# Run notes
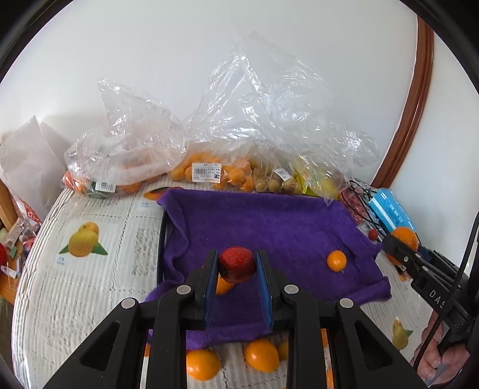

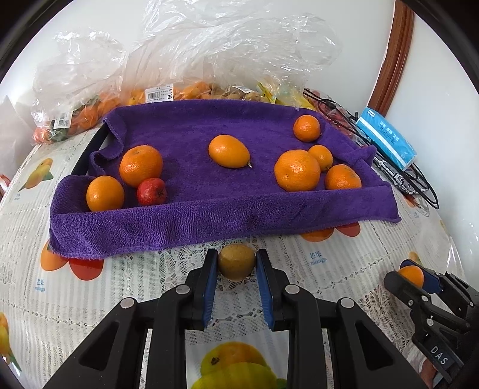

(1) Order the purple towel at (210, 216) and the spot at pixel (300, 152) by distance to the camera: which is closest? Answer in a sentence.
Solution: Comparing how far the purple towel at (210, 216) and the spot at pixel (300, 152) are from the camera, the nearer is the purple towel at (210, 216).
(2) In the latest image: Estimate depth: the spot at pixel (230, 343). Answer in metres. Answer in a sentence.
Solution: Along the camera's viewing axis, the spot at pixel (230, 343) is 0.091 m out.
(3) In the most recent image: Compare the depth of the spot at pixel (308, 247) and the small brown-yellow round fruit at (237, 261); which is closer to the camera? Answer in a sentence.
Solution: Measured from the camera, the closer of the spot at pixel (308, 247) and the small brown-yellow round fruit at (237, 261) is the small brown-yellow round fruit at (237, 261).
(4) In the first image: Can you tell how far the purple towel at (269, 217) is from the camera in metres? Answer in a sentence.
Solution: The picture puts the purple towel at (269, 217) at a depth of 0.317 m.
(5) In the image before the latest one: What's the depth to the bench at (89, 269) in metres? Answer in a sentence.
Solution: The picture puts the bench at (89, 269) at a depth of 0.173 m.
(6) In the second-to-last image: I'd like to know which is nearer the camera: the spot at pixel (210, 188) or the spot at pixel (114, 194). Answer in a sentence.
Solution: Of the spot at pixel (210, 188) and the spot at pixel (114, 194), nearest the camera position is the spot at pixel (114, 194).
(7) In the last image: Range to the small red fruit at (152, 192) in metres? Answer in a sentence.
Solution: The depth of the small red fruit at (152, 192) is 0.128 m.
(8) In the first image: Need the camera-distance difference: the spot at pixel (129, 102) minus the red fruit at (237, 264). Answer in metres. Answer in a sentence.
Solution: Taking the red fruit at (237, 264) as the reference, the spot at pixel (129, 102) is farther away by 0.070 m.
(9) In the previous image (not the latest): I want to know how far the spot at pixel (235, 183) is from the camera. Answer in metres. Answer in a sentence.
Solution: The depth of the spot at pixel (235, 183) is 0.347 m.
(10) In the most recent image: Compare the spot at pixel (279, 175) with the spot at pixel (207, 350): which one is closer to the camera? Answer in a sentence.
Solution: When the spot at pixel (279, 175) and the spot at pixel (207, 350) are compared by distance to the camera, the closer is the spot at pixel (207, 350).
